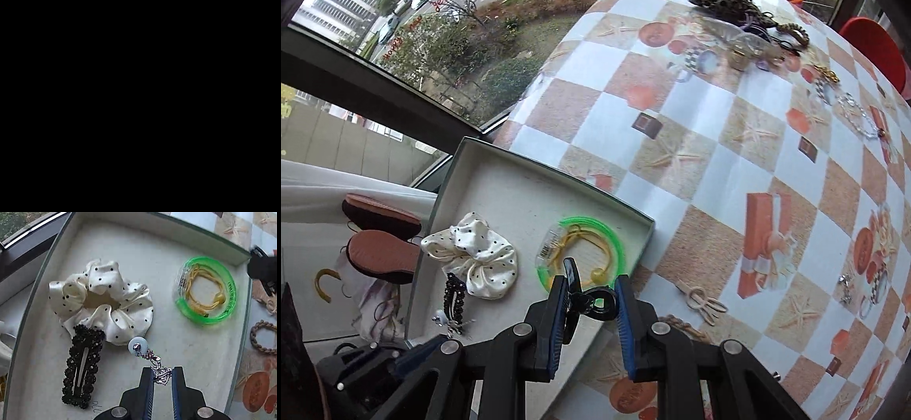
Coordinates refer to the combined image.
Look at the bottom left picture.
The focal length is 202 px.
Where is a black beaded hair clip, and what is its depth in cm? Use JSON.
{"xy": [83, 366], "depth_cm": 16.8}
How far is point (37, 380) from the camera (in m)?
0.174
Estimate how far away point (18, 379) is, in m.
0.158
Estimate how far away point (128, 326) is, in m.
0.182
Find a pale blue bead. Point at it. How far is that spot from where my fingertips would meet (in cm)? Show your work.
Where the fingertips would meet: at (163, 373), depth ≈ 13.1 cm
Pale blue bead: at (151, 359), depth ≈ 13.4 cm
Forward = object depth − fingertip depth = 13.4 − 13.1 = 0.3 cm
Right of the fingertips ≈ -0.8 cm
Down from the fingertips ≈ -0.9 cm
Straight-line distance = √(forward² + right² + down²) = √(0.3² + (-0.8)² + (-0.9)²) = 1.2 cm
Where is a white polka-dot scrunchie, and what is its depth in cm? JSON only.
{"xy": [102, 301], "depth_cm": 18.3}
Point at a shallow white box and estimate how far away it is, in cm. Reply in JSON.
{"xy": [128, 242], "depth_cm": 22.0}
